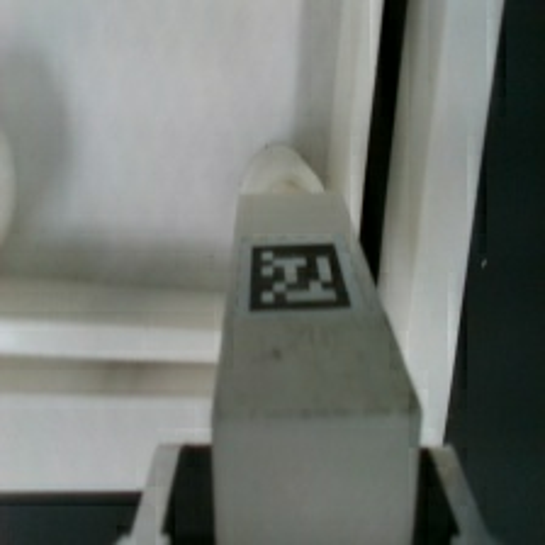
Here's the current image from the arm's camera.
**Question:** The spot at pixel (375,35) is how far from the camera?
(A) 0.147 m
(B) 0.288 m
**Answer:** (A)

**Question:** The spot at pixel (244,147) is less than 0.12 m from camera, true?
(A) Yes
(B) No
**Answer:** (B)

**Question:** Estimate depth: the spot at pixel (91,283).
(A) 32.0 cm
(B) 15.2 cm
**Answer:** (B)

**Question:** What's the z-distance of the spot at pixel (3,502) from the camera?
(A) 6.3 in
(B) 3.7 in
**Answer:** (A)

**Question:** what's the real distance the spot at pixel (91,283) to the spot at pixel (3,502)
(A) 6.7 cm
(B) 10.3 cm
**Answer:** (A)

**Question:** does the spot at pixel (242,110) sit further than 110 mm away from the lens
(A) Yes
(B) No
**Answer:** (A)

